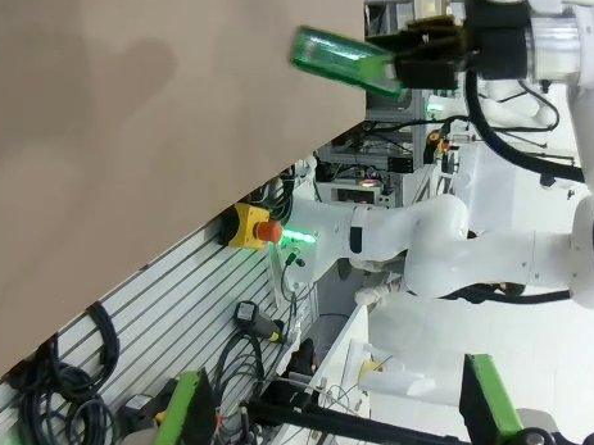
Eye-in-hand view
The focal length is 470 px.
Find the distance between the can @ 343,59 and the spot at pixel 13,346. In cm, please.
41.4
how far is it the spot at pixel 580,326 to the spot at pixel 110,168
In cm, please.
435.6
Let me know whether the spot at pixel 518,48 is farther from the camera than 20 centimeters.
yep
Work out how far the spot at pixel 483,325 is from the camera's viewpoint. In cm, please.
400.8
